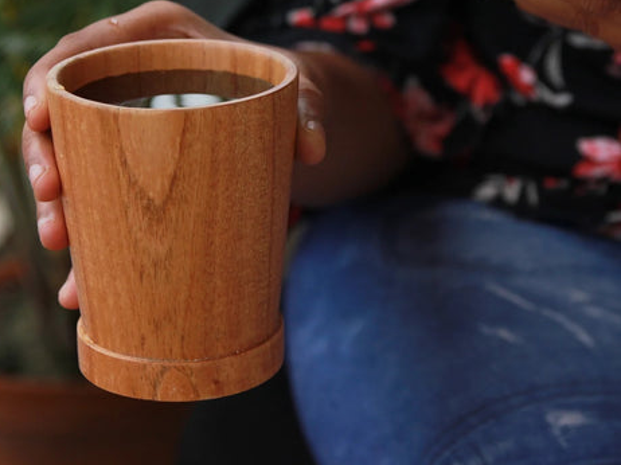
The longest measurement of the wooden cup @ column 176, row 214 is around 119 mm.
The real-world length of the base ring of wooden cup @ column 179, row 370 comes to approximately 68 mm.
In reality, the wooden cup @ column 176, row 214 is 73 mm wide.
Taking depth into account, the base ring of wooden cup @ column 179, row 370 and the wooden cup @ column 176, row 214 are 60 mm apart.
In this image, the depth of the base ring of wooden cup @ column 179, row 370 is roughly 505 mm.
